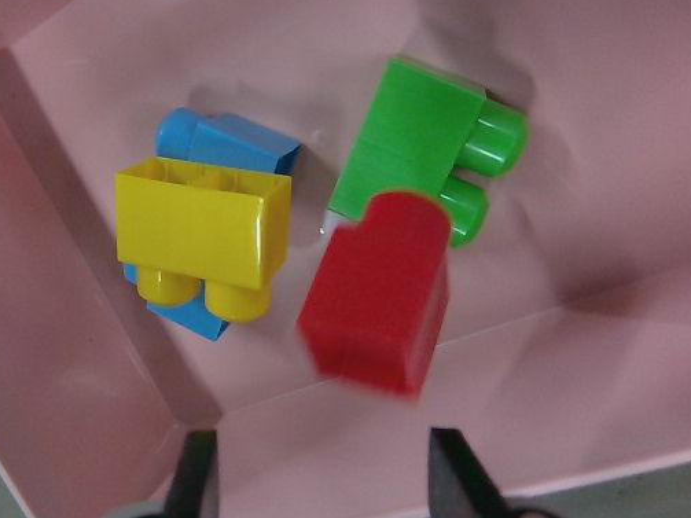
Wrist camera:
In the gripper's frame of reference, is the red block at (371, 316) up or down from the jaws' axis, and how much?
Up by 3.0 centimetres
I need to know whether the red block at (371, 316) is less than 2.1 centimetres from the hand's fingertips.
No
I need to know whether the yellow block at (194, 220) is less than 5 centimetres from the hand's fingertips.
No
